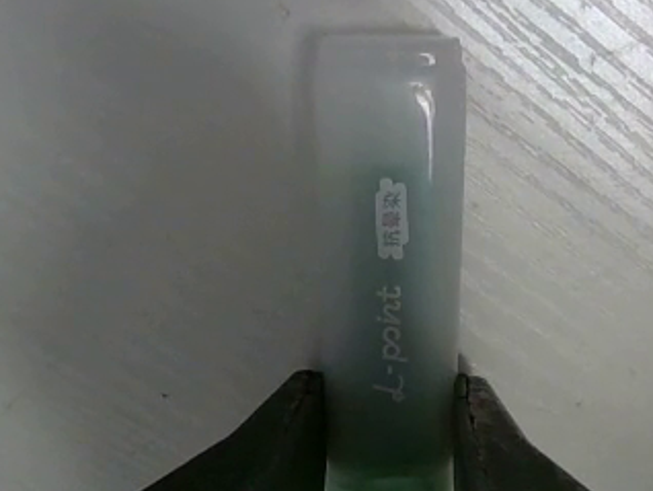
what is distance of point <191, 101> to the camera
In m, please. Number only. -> 0.135
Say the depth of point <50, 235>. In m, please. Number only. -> 0.143
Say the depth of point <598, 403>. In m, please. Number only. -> 0.149
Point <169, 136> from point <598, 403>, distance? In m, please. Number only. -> 0.092
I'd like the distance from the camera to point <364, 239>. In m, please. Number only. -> 0.131
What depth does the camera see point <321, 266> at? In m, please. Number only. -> 0.137
